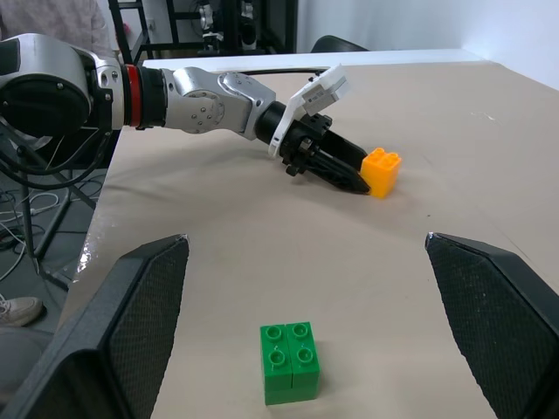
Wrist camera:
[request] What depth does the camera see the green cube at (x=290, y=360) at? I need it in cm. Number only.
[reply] 19.6
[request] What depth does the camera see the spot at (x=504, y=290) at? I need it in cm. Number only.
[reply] 6.8
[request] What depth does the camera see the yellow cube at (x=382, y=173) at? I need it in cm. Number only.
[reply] 34.7
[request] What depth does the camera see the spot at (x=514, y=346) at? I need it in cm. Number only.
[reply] 6.7
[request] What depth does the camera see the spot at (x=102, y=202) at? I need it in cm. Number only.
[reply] 35.1
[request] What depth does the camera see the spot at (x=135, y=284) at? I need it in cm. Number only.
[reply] 6.8
